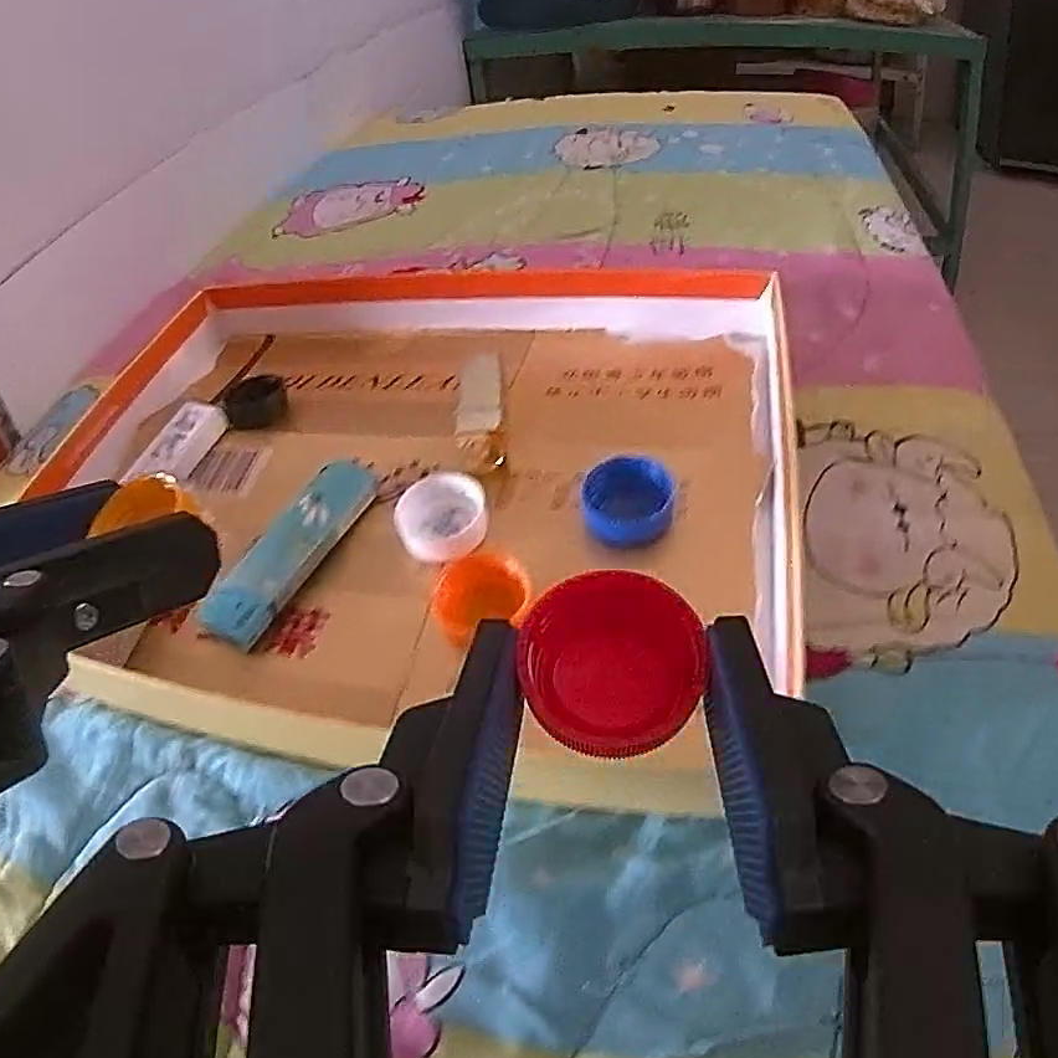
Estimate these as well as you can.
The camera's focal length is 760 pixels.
If I exchange the positions of the white cap seen at column 440, row 517 and the blue cap seen at column 628, row 498, which way does the white cap seen at column 440, row 517 travel in this photo, right or left?
Answer:
Right.
Someone says the small orange cap seen at column 479, row 589 is nearer to the camera than the round red plastic cap seen at column 614, row 669. Are they right?
Answer:
No.
In which direction, rightward or leftward from the camera, would a sideways sweep of the white cap seen at column 440, row 517 bring it into contact with the blue cap seen at column 628, row 498?
Answer:
Rightward.
